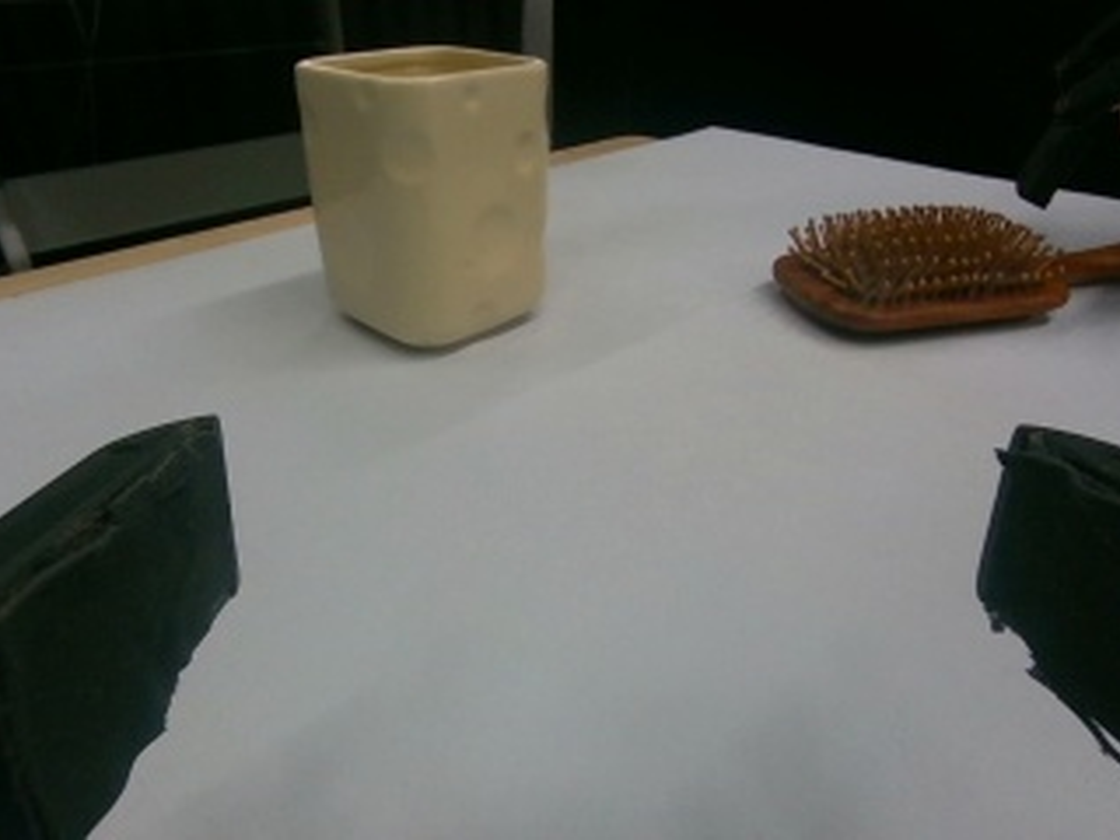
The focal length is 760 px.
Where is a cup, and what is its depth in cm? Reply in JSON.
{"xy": [428, 194], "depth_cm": 28.8}
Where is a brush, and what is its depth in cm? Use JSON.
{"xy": [925, 267], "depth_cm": 34.7}
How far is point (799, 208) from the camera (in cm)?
51.4
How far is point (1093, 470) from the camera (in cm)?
7.7
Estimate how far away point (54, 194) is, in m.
1.53
